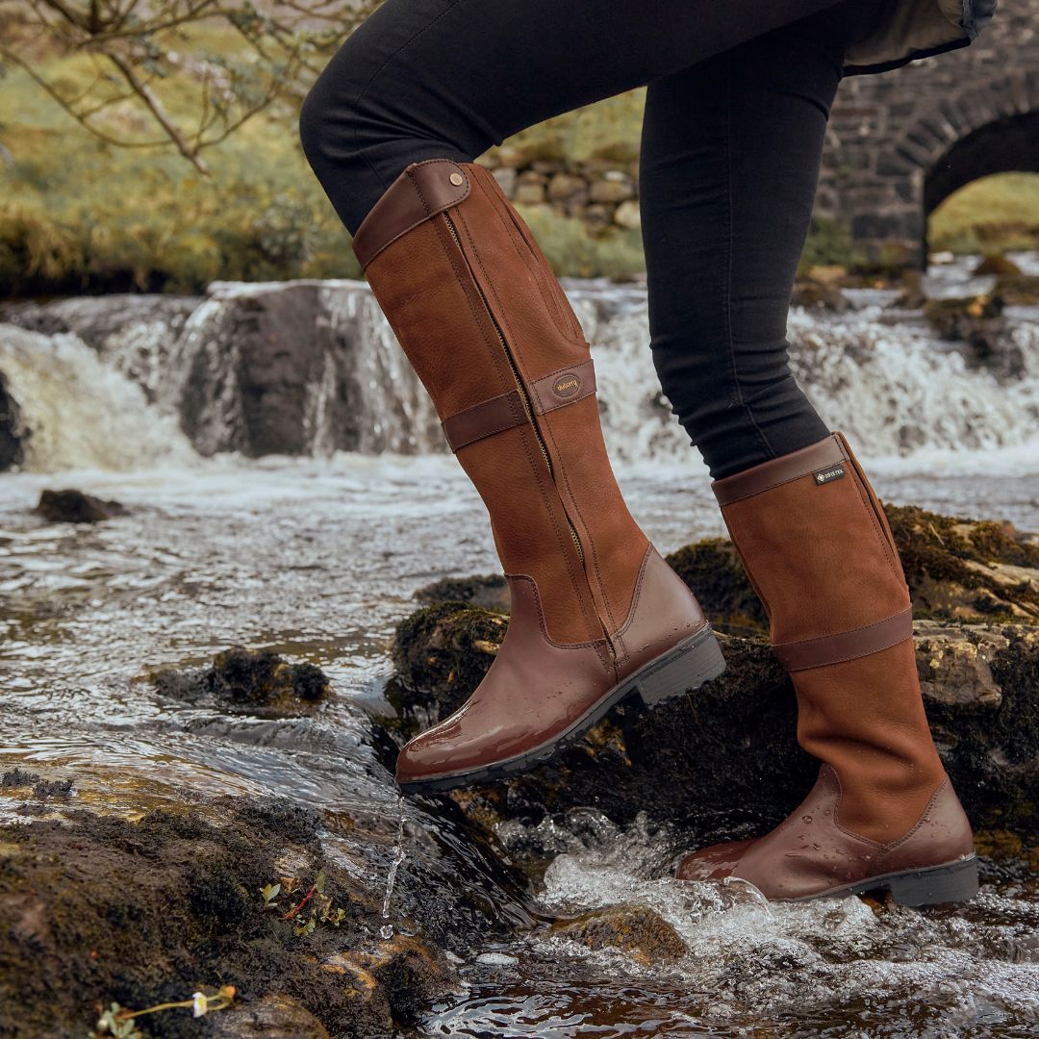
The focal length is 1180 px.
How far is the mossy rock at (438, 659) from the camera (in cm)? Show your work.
Opposite edges: (432, 604), (431, 725)
Real size ≈ 21.5 cm
Size in the image = √((432 − 431)² + (725 − 604)²) = 121 px
Depth = focal length × real size ÷ size in the image = 1180 × 21.5 ÷ 121 = 209.7 cm
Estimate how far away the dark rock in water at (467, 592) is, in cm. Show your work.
Opposite edges: (416, 591), (509, 599)
Real size ≈ 23.5 cm
Size in the image = √((509 − 416)² + (599 − 591)²) = 93 px
Depth = focal length × real size ÷ size in the image = 1180 × 23.5 ÷ 93 = 298.2 cm
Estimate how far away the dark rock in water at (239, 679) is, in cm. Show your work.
Opposite edges: (150, 676), (329, 691)
Real size ≈ 33.0 cm
Size in the image = √((329 − 150)² + (691 − 676)²) = 180 px
Depth = focal length × real size ÷ size in the image = 1180 × 33.0 ÷ 180 = 216.3 cm
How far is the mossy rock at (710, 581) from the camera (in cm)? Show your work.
Opposite edges: (701, 540), (749, 636)
Real size ≈ 22.9 cm
Size in the image = √((749 − 701)² + (636 − 540)²) = 107 px
Depth = focal length × real size ÷ size in the image = 1180 × 22.9 ÷ 107 = 252.5 cm
